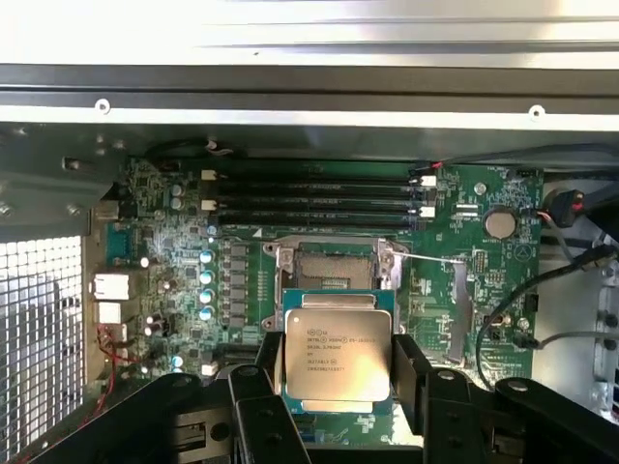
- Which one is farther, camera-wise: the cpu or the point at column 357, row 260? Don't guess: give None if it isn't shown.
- The point at column 357, row 260.
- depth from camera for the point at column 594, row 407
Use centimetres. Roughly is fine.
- 29 centimetres.
